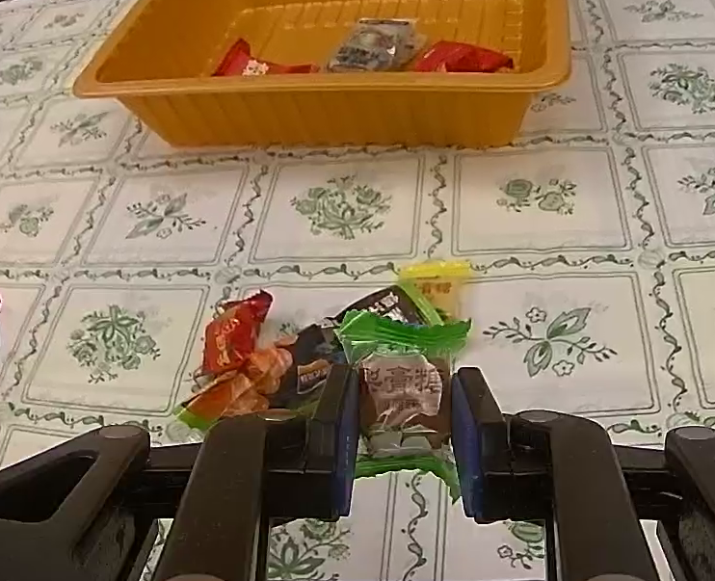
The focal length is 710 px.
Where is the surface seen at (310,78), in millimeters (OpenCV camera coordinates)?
(-23, -101, 336)

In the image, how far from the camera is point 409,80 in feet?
1.053

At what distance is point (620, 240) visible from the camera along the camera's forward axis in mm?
315

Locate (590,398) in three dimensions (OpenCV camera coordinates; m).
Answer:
(0.089, 0.043, 0.267)

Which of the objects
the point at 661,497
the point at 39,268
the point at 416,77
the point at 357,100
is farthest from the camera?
the point at 39,268

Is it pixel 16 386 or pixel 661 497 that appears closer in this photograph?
pixel 661 497

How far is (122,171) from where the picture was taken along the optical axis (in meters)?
0.420

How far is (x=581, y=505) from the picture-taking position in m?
0.074

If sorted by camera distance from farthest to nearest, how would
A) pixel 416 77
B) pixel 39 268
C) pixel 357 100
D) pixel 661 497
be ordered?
pixel 39 268
pixel 357 100
pixel 416 77
pixel 661 497

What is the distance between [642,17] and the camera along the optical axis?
1.393 feet

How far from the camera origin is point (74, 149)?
447mm

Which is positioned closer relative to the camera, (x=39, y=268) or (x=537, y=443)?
(x=537, y=443)

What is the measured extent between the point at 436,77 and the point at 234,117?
123 mm

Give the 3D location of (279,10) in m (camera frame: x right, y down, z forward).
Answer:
(-0.060, -0.207, 0.506)

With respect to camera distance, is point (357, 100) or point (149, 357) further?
point (357, 100)

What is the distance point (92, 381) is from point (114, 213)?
0.115 m

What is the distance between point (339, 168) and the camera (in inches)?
15.11

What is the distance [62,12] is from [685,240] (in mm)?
574

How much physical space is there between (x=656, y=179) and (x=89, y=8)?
0.515 m

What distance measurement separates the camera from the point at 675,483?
0.082 metres

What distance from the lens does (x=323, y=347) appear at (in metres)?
0.279

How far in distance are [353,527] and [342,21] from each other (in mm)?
354

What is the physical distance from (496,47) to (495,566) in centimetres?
31.7
